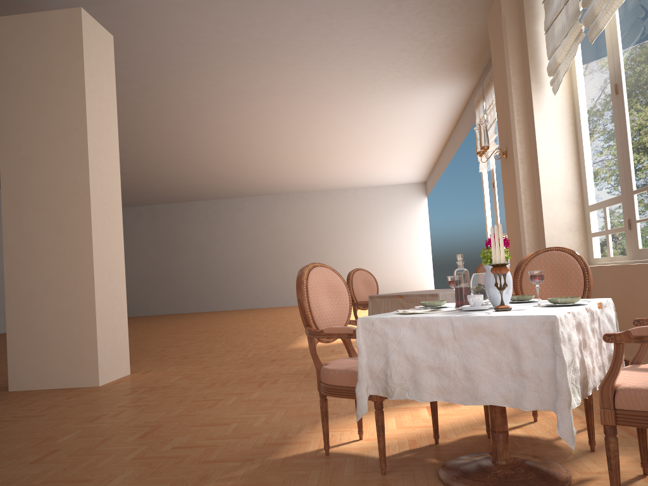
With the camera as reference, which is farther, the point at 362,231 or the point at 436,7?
the point at 362,231

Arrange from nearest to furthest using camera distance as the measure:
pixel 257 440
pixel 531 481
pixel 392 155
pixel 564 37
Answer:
pixel 531 481 < pixel 257 440 < pixel 564 37 < pixel 392 155

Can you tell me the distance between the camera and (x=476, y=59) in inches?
334

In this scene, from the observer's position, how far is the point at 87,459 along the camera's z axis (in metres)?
2.89

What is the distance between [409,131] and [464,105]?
6.27 ft

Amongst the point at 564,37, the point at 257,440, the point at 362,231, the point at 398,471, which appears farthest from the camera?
the point at 362,231

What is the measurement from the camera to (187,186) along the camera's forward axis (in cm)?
1736

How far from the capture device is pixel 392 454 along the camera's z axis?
8.66 feet

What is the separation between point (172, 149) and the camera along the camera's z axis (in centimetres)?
1263

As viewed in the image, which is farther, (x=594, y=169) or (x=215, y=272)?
(x=215, y=272)

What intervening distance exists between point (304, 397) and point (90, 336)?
2.36 meters

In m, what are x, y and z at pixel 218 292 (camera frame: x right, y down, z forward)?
(-3.77, 1.51, 20.08)

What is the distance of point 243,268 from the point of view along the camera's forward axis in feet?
65.7

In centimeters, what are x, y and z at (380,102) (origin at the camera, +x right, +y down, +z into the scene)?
(104, -269, 1027)

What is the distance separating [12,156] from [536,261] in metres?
4.85

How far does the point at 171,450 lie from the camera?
9.66 ft

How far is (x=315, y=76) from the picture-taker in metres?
8.74

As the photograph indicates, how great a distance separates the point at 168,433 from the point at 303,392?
1.20 meters

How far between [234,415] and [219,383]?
1286mm

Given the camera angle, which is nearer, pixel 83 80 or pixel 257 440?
pixel 257 440

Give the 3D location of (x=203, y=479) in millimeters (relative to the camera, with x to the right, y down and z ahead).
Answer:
(-529, 1010, 2462)

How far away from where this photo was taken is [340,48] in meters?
7.73

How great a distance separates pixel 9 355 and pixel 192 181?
11.7 m
